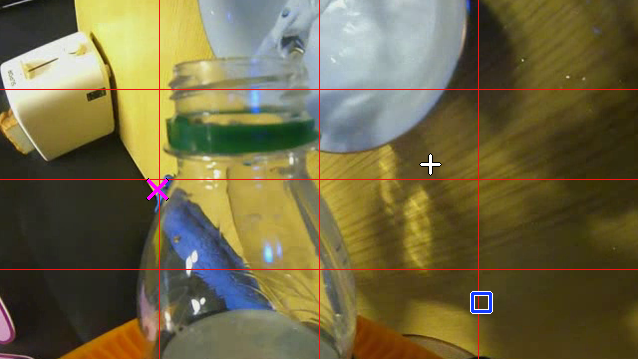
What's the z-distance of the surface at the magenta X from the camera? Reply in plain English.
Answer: Approximately 469 mm.
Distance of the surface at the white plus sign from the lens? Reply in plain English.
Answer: It's 142 mm away.
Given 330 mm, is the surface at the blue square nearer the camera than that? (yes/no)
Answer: Yes
